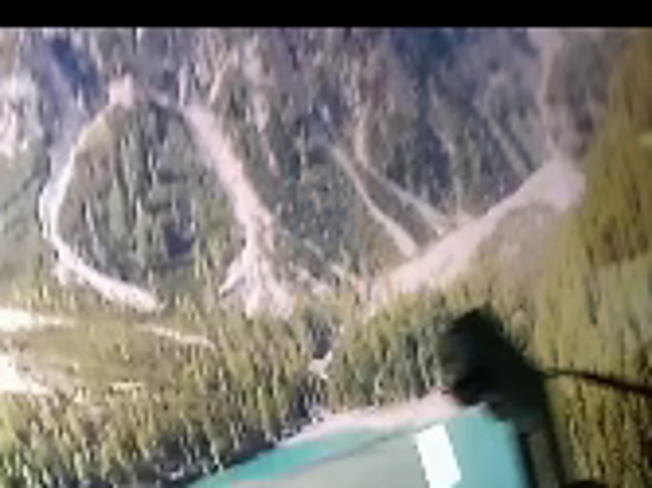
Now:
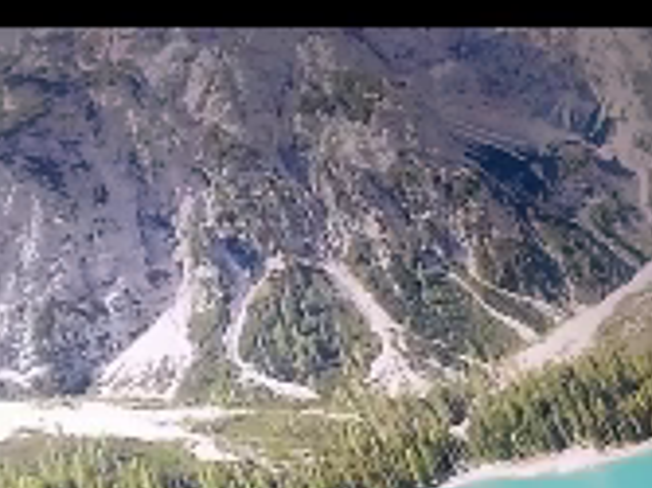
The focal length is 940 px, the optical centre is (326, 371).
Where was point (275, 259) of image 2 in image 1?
[121, 87]
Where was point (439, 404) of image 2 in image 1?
[301, 329]
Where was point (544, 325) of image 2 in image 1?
[426, 237]
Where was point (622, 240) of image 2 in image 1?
[515, 138]
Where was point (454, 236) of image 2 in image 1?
[346, 97]
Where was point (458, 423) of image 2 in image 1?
[320, 357]
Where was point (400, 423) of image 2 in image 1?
[254, 352]
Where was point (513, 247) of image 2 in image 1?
[407, 126]
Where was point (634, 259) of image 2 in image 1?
[522, 166]
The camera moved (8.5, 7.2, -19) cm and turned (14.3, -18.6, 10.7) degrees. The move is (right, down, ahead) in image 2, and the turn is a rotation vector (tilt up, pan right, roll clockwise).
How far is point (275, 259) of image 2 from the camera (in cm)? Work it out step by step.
Same point in image 1: (121, 87)
Lens distortion: small
Corrected for the turn = (121, 87) rotated by (-14.3, 18.6, -10.7) degrees = (407, 346)
Shift in x = 407 − 275 = 132 px
Pixels from centre = 407 − 326 = 81 px
Depth = (focal length × move right − pixels from centre × move ahead) ÷ shift = (940 × 8.5 − 81 × (-19)) ÷ 132 = (7990 − (-1539)) ÷ 132 = 9529 ÷ 132 = 72.2 cm
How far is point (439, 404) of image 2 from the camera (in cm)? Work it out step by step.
Same point in image 1: (301, 329)
Lens distortion: small
Corrected for the turn = (301, 329) rotated by (-14.3, 18.6, -10.7) degrees = (632, 546)
Shift in x = 632 − 439 = 193 px
Pixels from centre = 632 − 326 = 306 px
Depth = (focal length × move right − pixels from centre × move ahead) ÷ shift = (940 × 8.5 − 306 × (-19)) ÷ 193 = (7990 − (-5814)) ÷ 193 = 13804 ÷ 193 = 71.5 cm
